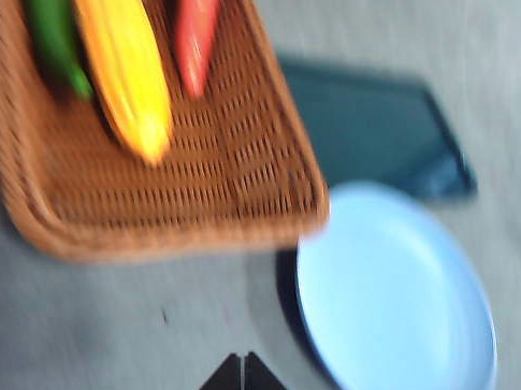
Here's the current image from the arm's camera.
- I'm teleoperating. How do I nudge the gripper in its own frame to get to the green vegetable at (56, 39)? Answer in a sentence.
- I can touch the green vegetable at (56, 39) with my fingertips by moving 12 cm left, 9 cm up and 23 cm forward.
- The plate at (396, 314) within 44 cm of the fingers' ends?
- Yep.
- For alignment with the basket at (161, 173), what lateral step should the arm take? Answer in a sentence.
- Measured sideways from the fingers, the position of the basket at (161, 173) is 6 cm left.
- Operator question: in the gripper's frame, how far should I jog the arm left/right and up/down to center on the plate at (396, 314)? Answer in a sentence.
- The sideways and vertical offset from the gripper's axis to the plate at (396, 314) is 13 cm right and 12 cm down.
